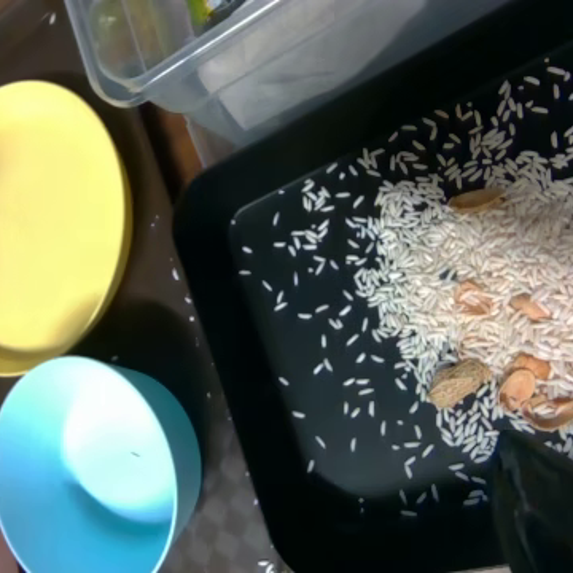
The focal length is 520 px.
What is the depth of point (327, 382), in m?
0.24
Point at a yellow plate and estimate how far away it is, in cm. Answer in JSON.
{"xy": [21, 220], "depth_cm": 33.6}
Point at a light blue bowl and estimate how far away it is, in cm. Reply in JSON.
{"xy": [96, 452], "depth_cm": 29.8}
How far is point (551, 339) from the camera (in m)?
0.20
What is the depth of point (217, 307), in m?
0.25
